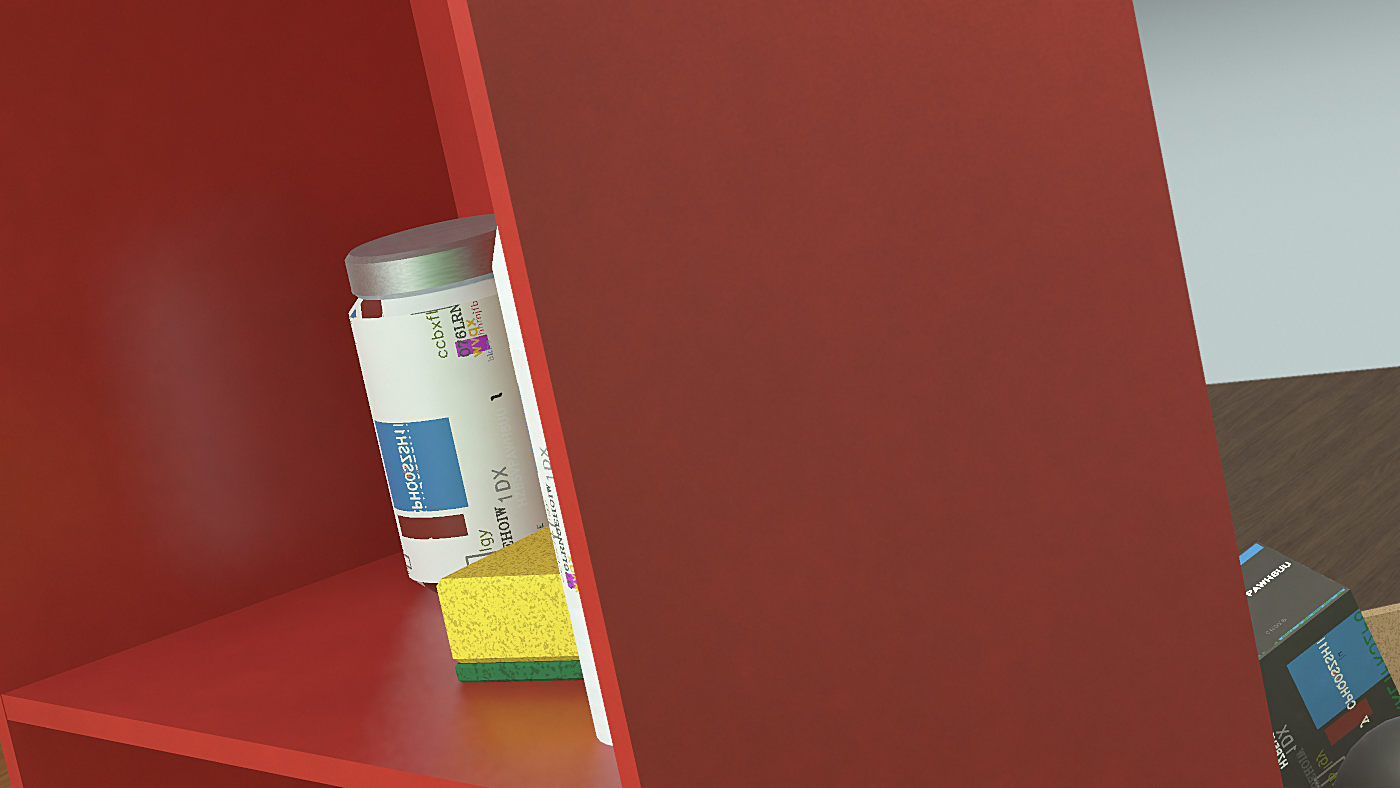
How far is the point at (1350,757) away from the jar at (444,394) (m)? Best guess: 0.39 meters.
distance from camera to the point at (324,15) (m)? 1.44 meters.
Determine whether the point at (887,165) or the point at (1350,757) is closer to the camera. The point at (887,165) sits closer.
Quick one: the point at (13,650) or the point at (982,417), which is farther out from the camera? The point at (13,650) is deeper.
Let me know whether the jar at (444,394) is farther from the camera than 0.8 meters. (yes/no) Yes.
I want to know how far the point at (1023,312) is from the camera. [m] Approximately 1.14 meters.
